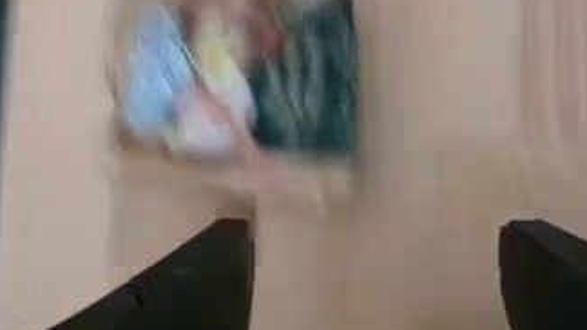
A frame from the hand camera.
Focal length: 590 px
What is the depth value of pixel (435,243)? I need it in inches.
Answer:
5.6
What is the depth value of pixel (274,193)? I need it in inches.
Answer:
6.1
What is the depth value of pixel (78,29)? I need it in inches.
Answer:
7.5
What is the depth value of pixel (321,318)? I need it in inches.
Answer:
6.0
